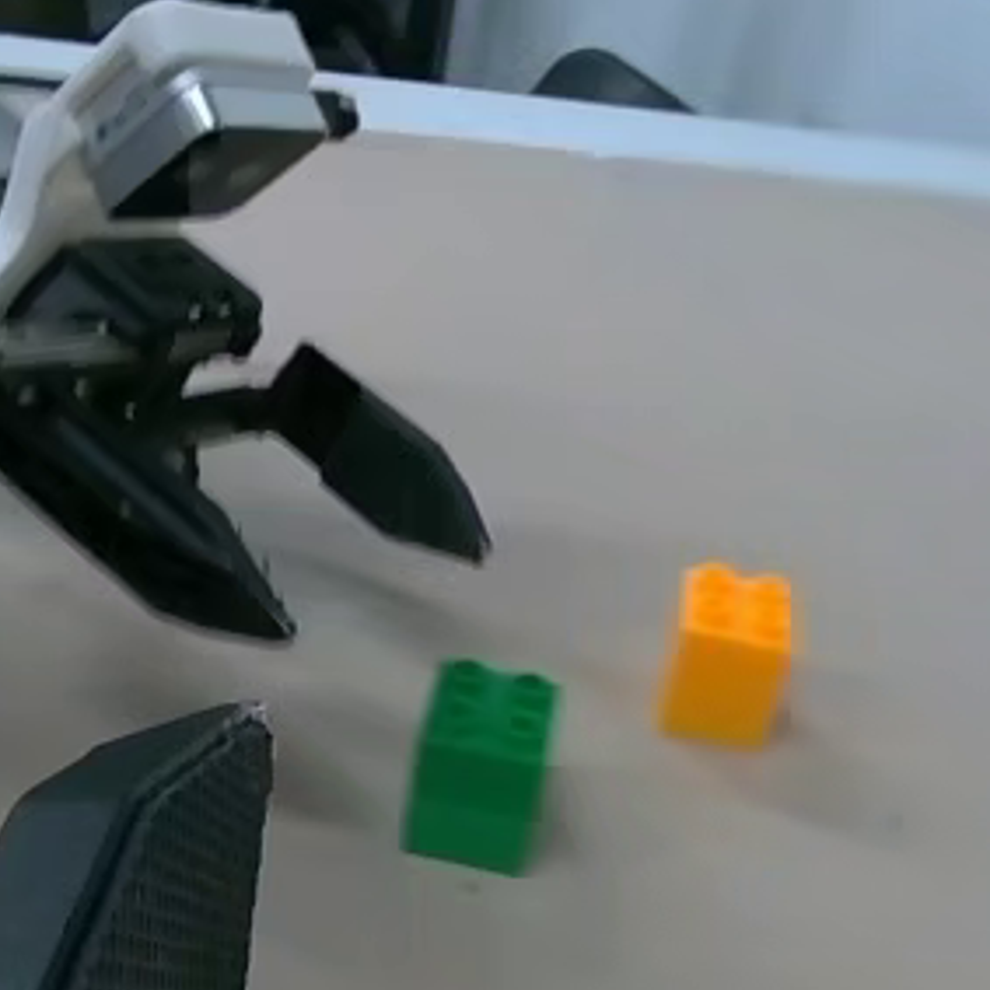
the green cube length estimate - 46 mm
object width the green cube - 30 mm
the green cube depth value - 315 mm
